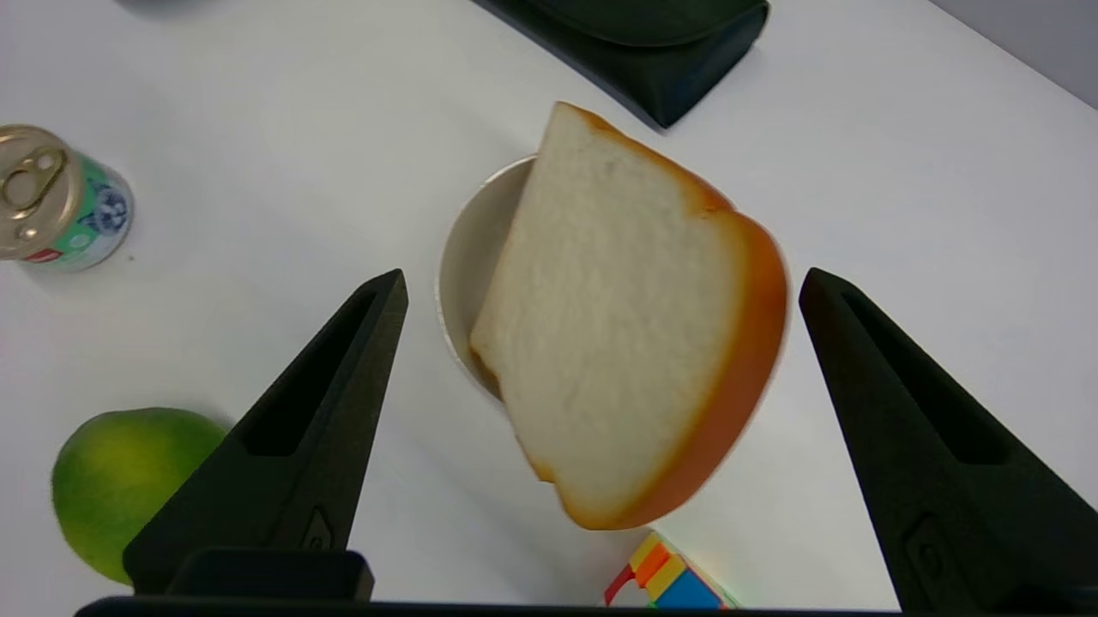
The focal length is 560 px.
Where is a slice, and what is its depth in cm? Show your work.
Location: (627, 337)
Edges: (564, 506), (687, 172)
Size in pixels = √((687 - 564)² + (506 - 172)²) = 356 px
Actual size ≈ 10.3 cm
Depth = focal length · actual size / size in pixels = 560 · 10.3 / 356 = 16.2 cm
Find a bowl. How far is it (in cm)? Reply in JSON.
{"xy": [478, 230], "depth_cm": 23.9}
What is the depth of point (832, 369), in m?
0.12
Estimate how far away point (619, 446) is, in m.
0.15
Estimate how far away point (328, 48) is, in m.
0.32
